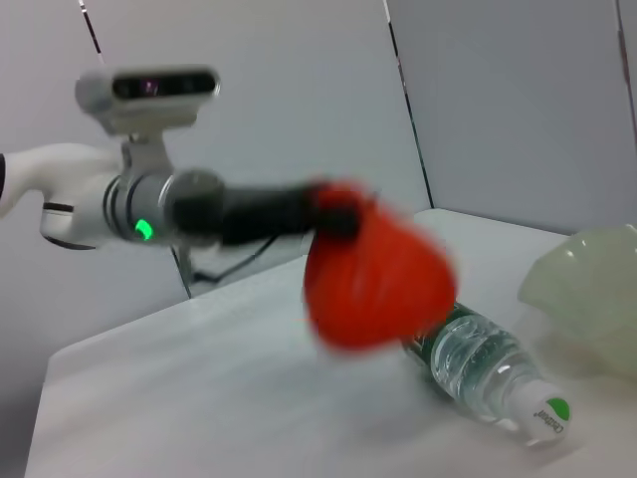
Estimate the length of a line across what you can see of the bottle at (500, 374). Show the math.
Actual size ≈ 5.7 cm
Opposite edges: (468, 410), (523, 349)
Size in pixels = √((523 - 468)² + (410 - 349)²) = 82 px
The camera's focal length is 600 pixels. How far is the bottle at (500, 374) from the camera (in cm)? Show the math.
Depth = focal length × actual size / size in pixels = 600 × 5.7 / 82 = 41.7 cm
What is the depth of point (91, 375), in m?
0.68
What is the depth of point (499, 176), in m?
0.77
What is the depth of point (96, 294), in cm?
81.2
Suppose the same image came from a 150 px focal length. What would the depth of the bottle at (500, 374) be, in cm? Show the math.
Depth = focal length × actual size / size in pixels = 150 × 5.7 / 82 = 10.4 cm
